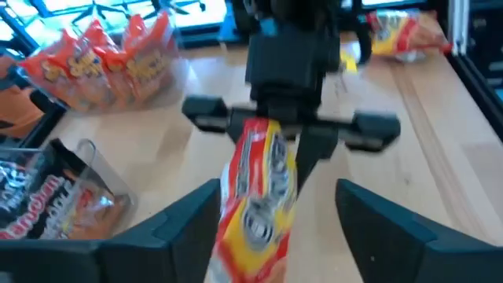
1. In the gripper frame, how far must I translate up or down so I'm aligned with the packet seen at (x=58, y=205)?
down: 0.098 metres
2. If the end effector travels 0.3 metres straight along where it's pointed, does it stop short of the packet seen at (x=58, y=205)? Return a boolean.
false
